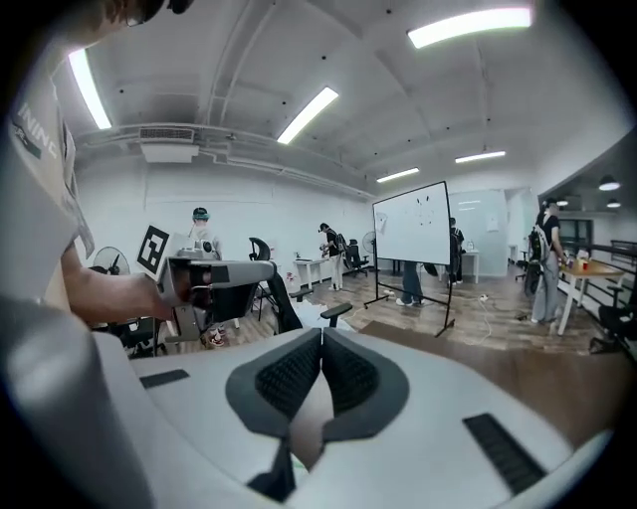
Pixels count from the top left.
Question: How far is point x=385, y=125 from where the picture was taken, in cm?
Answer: About 260.4 cm.

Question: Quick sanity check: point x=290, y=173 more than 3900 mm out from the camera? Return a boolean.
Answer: false

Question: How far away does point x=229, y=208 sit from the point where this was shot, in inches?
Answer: Somewhere near 104.1 in.

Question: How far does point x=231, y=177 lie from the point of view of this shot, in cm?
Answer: I'd say 262.9 cm.

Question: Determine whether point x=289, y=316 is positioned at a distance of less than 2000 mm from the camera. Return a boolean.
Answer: true

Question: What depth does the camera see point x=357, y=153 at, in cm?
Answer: About 377.9 cm.

